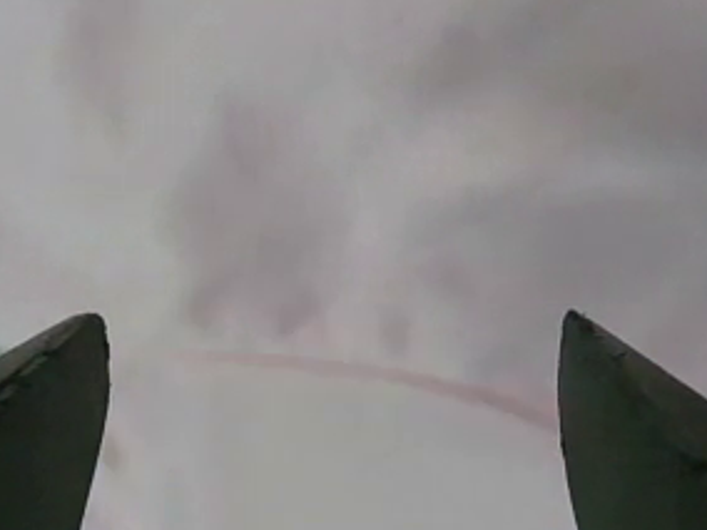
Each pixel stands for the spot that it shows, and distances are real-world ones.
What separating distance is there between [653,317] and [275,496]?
0.12 metres

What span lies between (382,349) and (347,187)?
0.04 m

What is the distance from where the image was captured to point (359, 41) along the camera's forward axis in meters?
0.20

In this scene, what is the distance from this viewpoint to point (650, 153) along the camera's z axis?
189 millimetres

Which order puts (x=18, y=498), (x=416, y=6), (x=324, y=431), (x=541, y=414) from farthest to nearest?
(x=324, y=431) > (x=541, y=414) > (x=416, y=6) > (x=18, y=498)

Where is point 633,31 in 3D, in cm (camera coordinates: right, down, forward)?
(5.2, -4.4, 18.0)

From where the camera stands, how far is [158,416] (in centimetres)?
26.7

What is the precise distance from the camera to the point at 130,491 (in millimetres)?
284

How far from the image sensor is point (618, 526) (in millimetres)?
113

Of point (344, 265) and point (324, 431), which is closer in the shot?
point (344, 265)

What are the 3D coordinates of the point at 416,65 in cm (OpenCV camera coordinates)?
(1.3, -4.1, 19.8)

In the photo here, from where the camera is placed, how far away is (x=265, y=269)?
9.20 inches

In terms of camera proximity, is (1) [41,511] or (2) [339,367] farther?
(2) [339,367]

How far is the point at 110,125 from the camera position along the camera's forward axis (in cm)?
23.2

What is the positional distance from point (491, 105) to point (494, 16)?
0.02 meters

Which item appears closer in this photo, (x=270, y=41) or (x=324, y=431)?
(x=270, y=41)

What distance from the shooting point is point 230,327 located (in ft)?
0.80

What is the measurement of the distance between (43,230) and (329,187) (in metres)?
0.08

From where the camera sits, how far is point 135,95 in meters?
0.23

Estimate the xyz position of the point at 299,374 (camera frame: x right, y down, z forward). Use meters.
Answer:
(-0.013, 0.027, 0.243)

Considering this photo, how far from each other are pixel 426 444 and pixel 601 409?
12.1 cm

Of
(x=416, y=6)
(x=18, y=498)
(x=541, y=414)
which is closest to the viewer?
(x=18, y=498)

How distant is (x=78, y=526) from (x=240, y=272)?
0.11m
